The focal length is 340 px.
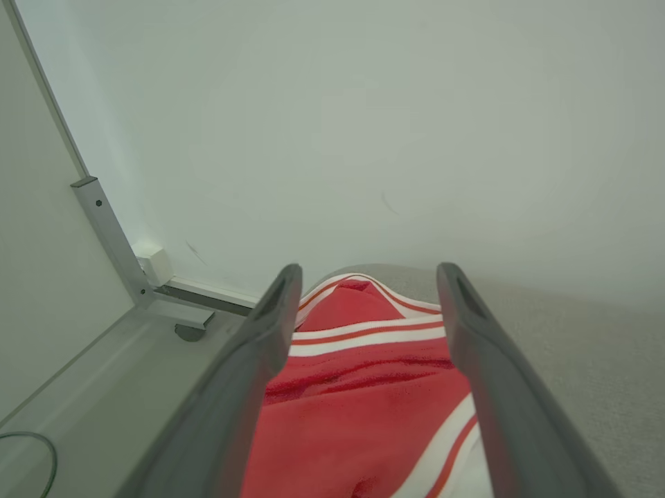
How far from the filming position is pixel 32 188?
1.869ft

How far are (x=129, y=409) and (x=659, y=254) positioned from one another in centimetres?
91.7

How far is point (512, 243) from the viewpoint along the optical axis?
48.0 centimetres

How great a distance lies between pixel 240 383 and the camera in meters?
0.071

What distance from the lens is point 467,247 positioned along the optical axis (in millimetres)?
514

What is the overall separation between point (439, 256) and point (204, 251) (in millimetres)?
516

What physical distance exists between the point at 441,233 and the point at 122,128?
2.102 feet

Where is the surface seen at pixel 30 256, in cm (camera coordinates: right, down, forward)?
(-49.8, 1.2, 58.3)

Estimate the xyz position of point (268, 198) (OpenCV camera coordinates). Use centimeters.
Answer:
(-11.6, -9.2, 63.2)

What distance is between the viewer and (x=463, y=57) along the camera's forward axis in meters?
0.405

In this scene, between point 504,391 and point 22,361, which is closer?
point 504,391

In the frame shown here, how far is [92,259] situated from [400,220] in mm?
591

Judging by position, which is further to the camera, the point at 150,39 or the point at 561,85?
the point at 150,39

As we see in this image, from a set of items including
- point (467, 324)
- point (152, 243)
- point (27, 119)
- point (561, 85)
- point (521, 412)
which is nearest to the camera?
point (521, 412)

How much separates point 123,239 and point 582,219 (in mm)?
811

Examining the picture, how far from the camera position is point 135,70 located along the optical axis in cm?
61.6

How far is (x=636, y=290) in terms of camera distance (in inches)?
17.03

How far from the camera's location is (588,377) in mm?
256

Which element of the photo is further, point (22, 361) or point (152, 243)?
point (152, 243)

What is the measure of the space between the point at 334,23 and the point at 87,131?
509 millimetres

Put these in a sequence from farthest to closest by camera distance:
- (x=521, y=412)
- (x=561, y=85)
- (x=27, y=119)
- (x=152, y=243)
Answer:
1. (x=152, y=243)
2. (x=27, y=119)
3. (x=561, y=85)
4. (x=521, y=412)

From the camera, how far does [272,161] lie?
1.936 feet

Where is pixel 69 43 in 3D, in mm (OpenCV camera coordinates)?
(-451, -354, 608)
